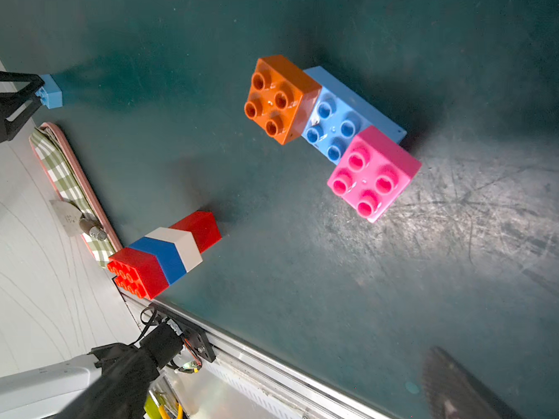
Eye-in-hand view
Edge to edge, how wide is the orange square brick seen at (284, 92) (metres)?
0.035 m
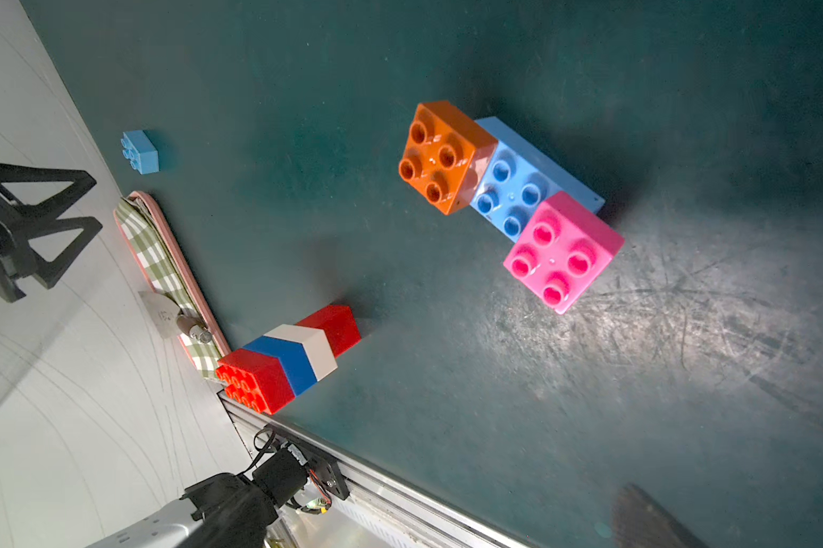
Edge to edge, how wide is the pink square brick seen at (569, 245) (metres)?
0.031 m
